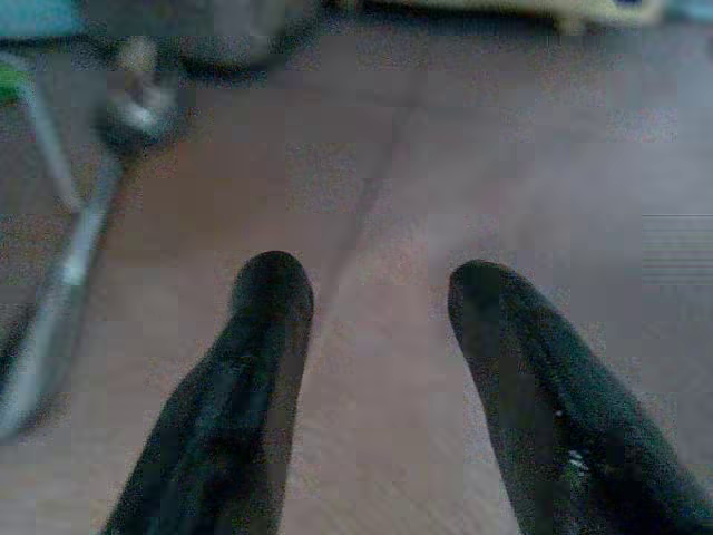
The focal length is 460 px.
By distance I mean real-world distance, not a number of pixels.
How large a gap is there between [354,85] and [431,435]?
0.195m

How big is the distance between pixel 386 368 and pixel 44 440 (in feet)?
0.308

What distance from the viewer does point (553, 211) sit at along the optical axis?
18.5 cm

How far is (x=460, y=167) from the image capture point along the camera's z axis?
20.3 centimetres

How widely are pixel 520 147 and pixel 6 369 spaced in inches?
8.56

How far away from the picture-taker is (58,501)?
0.357 ft

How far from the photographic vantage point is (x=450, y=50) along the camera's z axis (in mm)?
281

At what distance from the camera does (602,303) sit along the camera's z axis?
15.3cm

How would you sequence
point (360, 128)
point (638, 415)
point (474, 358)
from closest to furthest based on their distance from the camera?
point (638, 415)
point (474, 358)
point (360, 128)

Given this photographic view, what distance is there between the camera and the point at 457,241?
6.77 inches

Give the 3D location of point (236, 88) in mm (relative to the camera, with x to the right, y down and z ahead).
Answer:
(-65, -96, 239)

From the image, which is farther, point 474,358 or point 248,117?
point 248,117

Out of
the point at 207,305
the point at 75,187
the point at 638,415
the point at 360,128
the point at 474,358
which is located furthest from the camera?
the point at 360,128

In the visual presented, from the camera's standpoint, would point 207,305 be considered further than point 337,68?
No

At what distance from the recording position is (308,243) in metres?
0.169

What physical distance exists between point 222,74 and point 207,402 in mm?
230

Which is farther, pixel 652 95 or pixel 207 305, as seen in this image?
pixel 652 95

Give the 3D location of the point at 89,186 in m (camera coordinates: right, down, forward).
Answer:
(-0.110, -0.033, 0.183)

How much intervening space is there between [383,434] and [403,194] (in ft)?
0.337

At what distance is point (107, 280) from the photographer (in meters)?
0.154

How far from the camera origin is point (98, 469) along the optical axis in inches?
4.47

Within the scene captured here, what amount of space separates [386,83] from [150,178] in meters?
0.137

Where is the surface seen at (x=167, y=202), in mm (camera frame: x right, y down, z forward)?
(-77, -26, 182)
